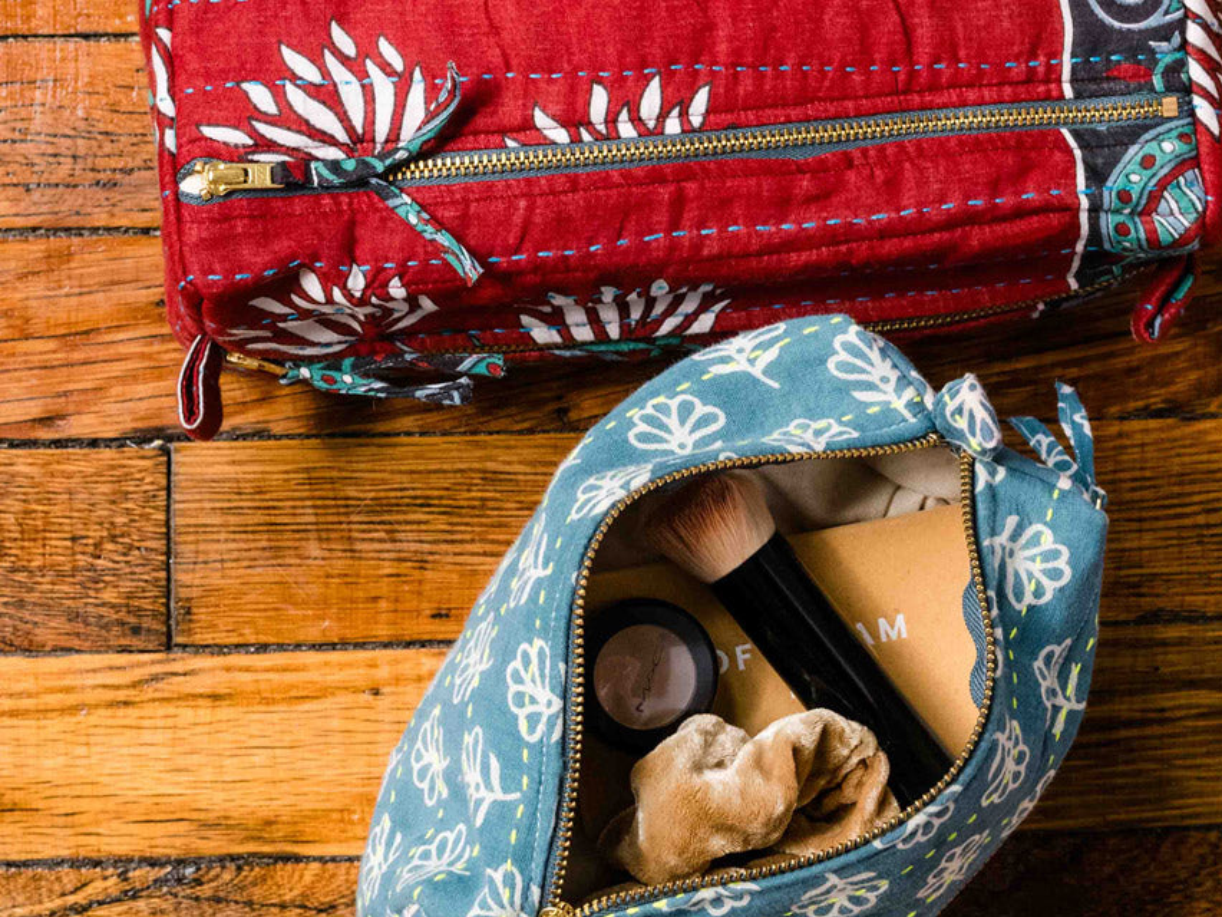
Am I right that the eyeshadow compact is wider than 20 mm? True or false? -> true
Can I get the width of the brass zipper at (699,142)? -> The brass zipper at (699,142) measures 6 mm across.
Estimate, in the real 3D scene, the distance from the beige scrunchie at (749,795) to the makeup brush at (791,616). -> In the real scene, the beige scrunchie at (749,795) and the makeup brush at (791,616) are separated by 59 mm, point to point.
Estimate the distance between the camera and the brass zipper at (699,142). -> Looking through the camera, the brass zipper at (699,142) is about 553 mm away.
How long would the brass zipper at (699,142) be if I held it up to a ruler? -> Measured end to end, the brass zipper at (699,142) is approximately 272 mm.
